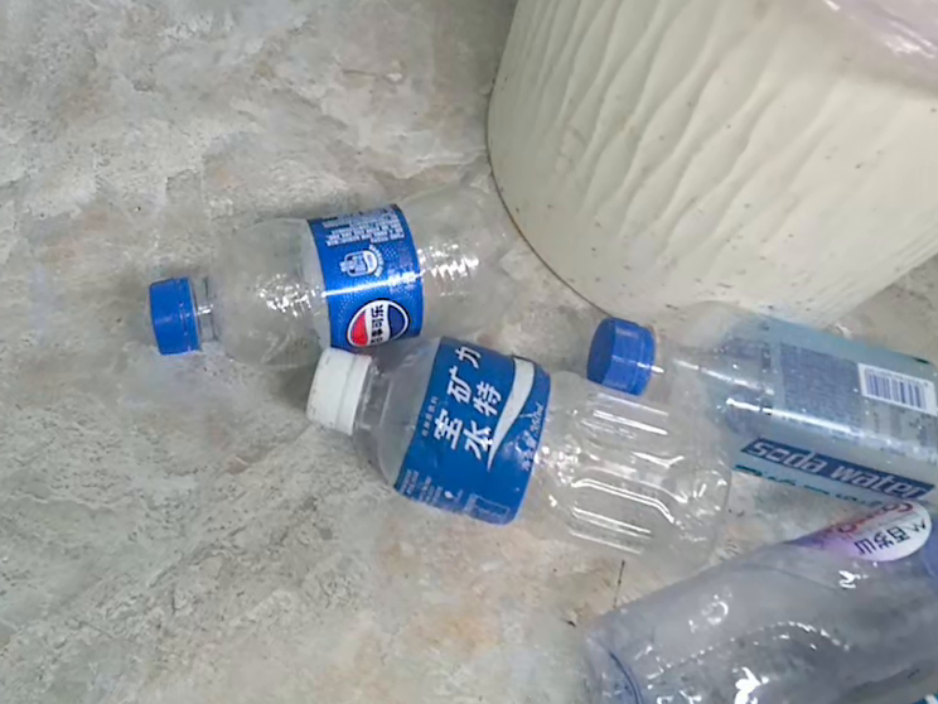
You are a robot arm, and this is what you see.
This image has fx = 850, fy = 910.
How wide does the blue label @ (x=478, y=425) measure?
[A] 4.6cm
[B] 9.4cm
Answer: [A] 4.6cm
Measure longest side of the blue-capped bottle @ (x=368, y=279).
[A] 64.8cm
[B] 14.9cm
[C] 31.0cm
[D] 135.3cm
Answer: [B] 14.9cm
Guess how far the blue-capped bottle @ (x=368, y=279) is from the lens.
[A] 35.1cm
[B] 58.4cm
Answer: [A] 35.1cm
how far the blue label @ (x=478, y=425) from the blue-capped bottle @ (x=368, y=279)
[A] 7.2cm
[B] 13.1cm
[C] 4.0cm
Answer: [A] 7.2cm
